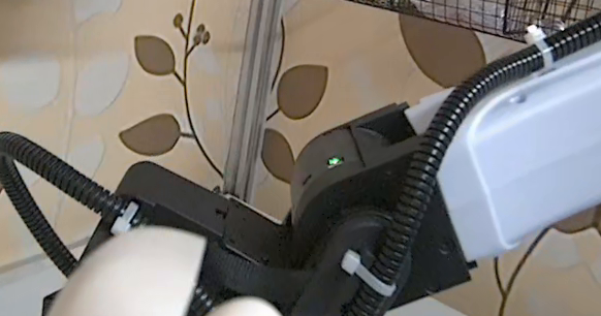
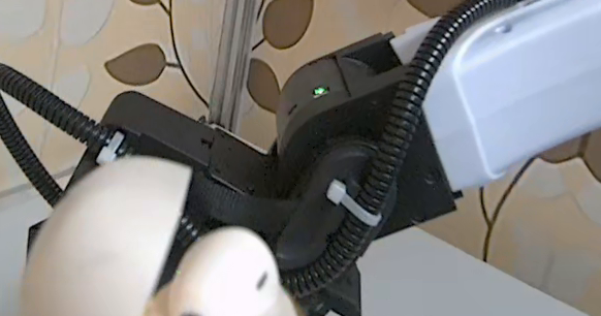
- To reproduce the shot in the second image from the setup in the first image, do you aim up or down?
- Down.
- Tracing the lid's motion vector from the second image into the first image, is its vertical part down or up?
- Down.
